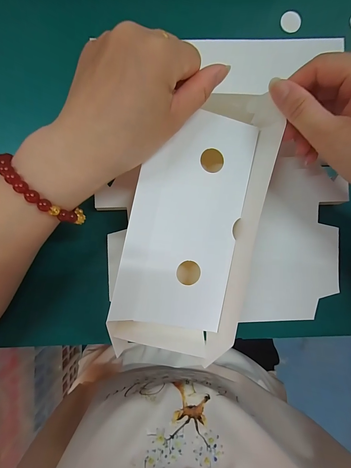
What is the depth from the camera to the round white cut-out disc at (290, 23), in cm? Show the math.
Opposite edges: (290, 10), (290, 33)
True size across the line of sight ≈ 2.3 cm
Size in pixels = 33 - 10 = 23 px
Focal length ≈ 230 px
Distance = focal length · true size / size in pixels = 230 · 2.3 / 23 = 23.0 cm
